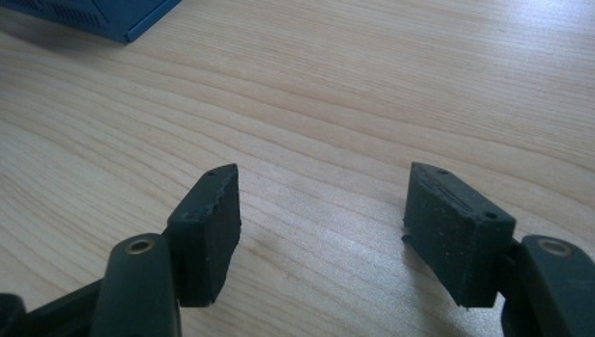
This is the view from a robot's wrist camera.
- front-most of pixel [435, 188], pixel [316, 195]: Pixel [435, 188].
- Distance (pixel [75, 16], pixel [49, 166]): 0.12m.
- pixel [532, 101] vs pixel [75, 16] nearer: Pixel [532, 101].
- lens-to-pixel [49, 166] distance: 0.15m.
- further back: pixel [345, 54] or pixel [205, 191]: Pixel [345, 54].
